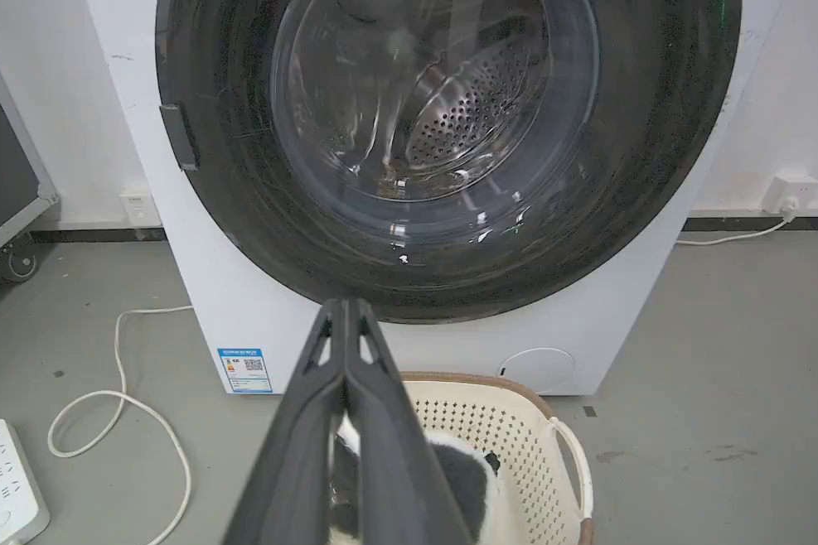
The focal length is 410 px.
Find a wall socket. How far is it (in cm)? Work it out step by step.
Location: (792, 185)
Endpoints: (780, 214), (801, 172)
Apparent size = sqrt((801 - 780)**2 + (214 - 172)**2) = 47 px
True size ~ 11.3 cm
Depth = focal length * true size / apparent size = 410 * 11.3 / 47 = 98.6 cm
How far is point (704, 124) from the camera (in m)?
0.337
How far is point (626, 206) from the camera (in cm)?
39.2
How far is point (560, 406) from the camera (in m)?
0.673
